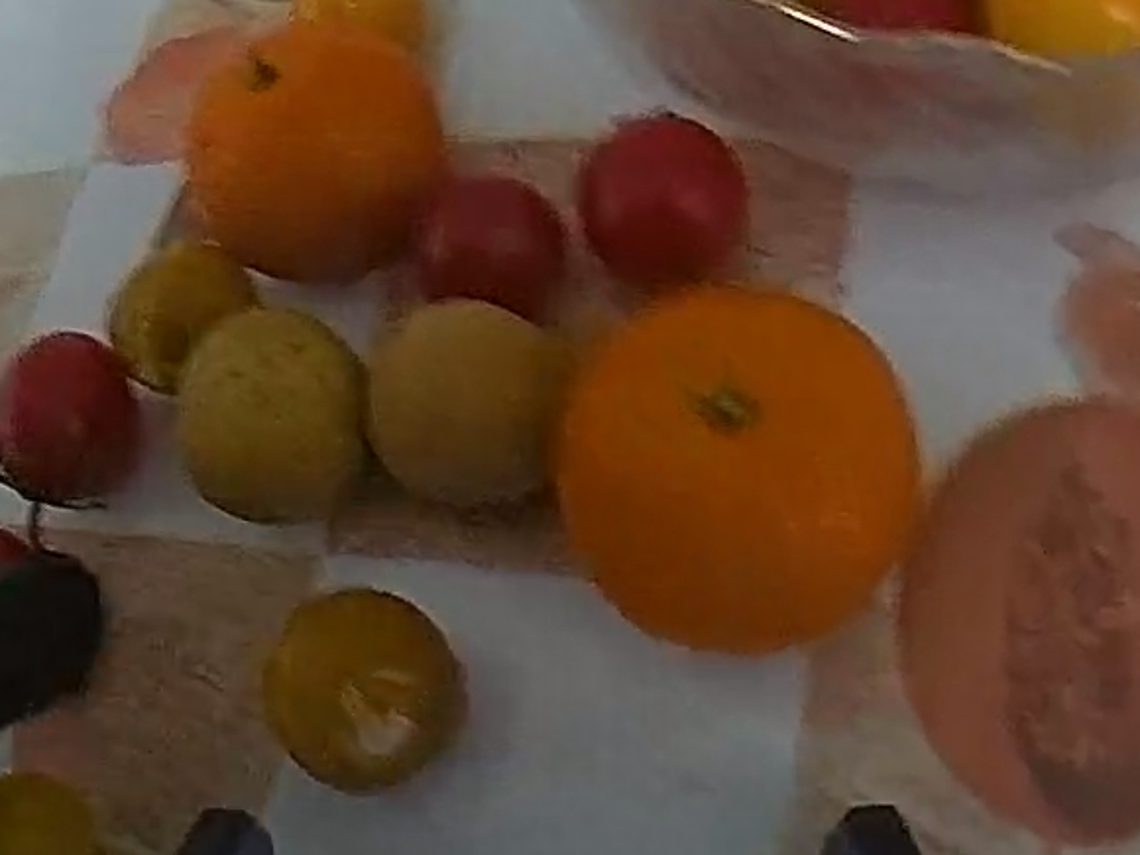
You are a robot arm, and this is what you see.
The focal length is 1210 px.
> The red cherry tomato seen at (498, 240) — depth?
around 5.7 inches
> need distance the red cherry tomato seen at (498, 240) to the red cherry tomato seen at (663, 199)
around 0.8 inches
